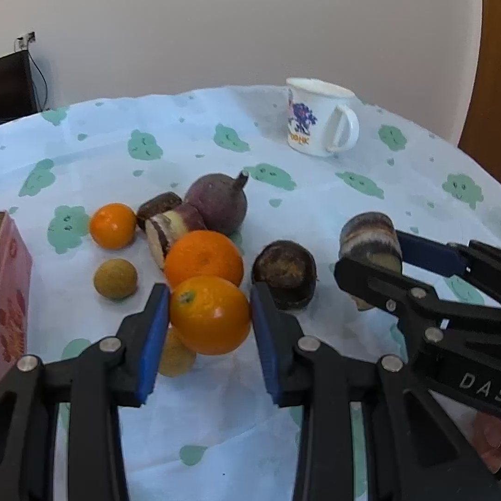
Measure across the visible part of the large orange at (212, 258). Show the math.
Real span ~ 4.5 cm
Edge pixels: (165, 259), (241, 258)
Apparent span = sqrt((241 - 165)**2 + (259 - 258)**2) = 76 px
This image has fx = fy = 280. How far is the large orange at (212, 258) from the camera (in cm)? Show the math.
Distance from the camera = focal length * real span / apparent span = 280 * 4.5 / 76 = 16.6 cm
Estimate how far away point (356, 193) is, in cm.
29.3
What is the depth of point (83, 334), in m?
0.152
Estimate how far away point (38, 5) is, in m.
1.073
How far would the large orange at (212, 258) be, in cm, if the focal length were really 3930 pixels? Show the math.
Distance from the camera = focal length * real span / apparent span = 3930 * 4.5 / 76 = 232.7 cm
